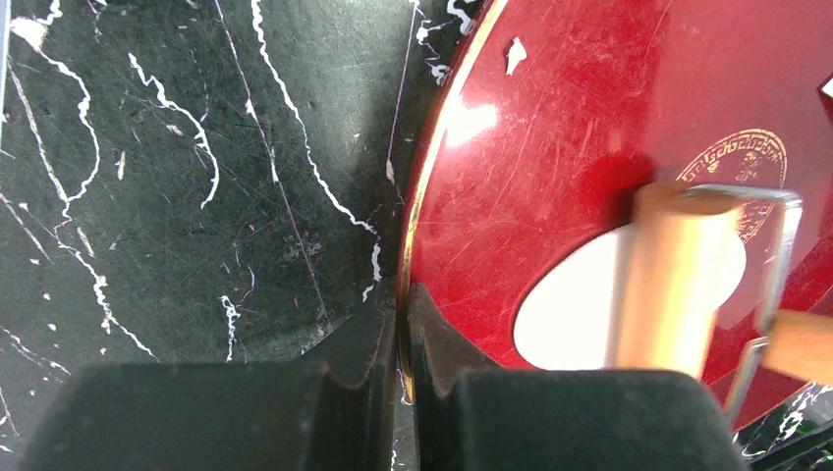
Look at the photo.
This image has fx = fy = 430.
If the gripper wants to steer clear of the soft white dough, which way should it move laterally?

left

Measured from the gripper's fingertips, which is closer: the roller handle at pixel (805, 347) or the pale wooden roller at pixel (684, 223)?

the pale wooden roller

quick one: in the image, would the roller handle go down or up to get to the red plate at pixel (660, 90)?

up

